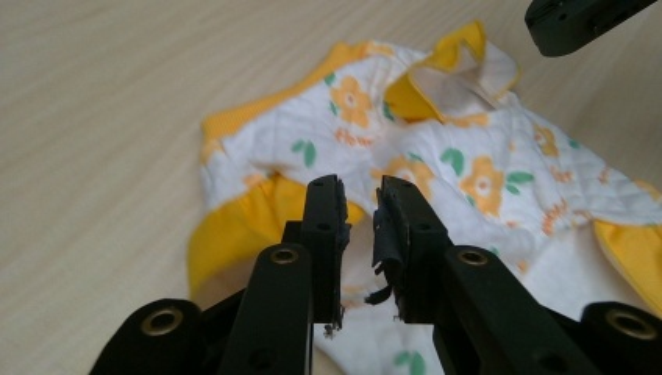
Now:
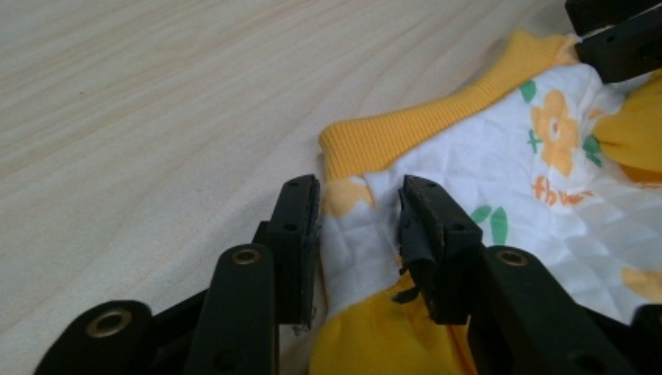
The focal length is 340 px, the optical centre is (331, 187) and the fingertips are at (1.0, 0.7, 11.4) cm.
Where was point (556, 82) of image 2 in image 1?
[349, 71]
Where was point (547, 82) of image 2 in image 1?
[342, 72]
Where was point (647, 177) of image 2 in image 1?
[414, 120]
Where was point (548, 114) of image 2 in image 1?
[344, 91]
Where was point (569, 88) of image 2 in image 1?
[359, 73]
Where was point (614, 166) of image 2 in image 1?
[401, 119]
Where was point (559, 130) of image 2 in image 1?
[354, 100]
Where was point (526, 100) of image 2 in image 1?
[328, 85]
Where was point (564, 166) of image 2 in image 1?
[362, 122]
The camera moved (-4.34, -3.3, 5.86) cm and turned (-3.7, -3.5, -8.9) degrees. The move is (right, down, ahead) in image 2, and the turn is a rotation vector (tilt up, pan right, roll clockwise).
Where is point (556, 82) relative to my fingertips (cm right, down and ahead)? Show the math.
Same point in image 1: (349, 71)
Lens distortion: small
Corrected for the turn = (349, 71) rotated by (3.7, 3.5, 8.9) degrees = (391, 51)
Shift in x = 391 - 556 = -165 px
Pixels from centre = 391 - 331 = 60 px
Depth = (focal length * move right - pixels from centre * move ahead) / shift = (340 * (-4.34) - 60 * 5.86) / (-165) = (-1475.6 - 351.6) / (-165) = -1827.2 / (-165) = 11.1 cm
Right of the camera = (x - centre x) * depth / focal length = (556 - 331) * 11.1 / 340 = 7.3 cm
Down from the camera = (y - centre y) * depth / focal length = (82 - 187) * 11.1 / 340 = -3.4 cm
From the fingertips = (right, down, depth) - fingertips = (7.3, -3.4, 11.1) - (1.0, 0.7, 11.4) = (6.3, -4.1, -0.3) cm
Is that point where the fingertips would close? no
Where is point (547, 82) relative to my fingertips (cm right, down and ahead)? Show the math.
Same point in image 1: (342, 72)
Lens distortion: small
Corrected for the turn = (342, 72) rotated by (3.7, 3.5, 8.9) degrees = (383, 51)
Shift in x = 383 - 547 = -164 px
Pixels from centre = 383 - 331 = 52 px
Depth = (focal length * move right - pixels from centre * move ahead) / shift = (340 * (-4.34) - 52 * 5.86) / (-164) = (-1475.6 - 304.72) / (-164) = -1780.32 / (-164) = 10.9 cm
Right of the camera = (x - centre x) * depth / focal length = (547 - 331) * 10.9 / 340 = 6.9 cm
Down from the camera = (y - centre y) * depth / focal length = (82 - 187) * 10.9 / 340 = -3.4 cm
From the fingertips = (right, down, depth) - fingertips = (6.9, -3.4, 10.9) - (1.0, 0.7, 11.4) = (5.9, -4.1, -0.5) cm
Is that point where the fingertips would close? no
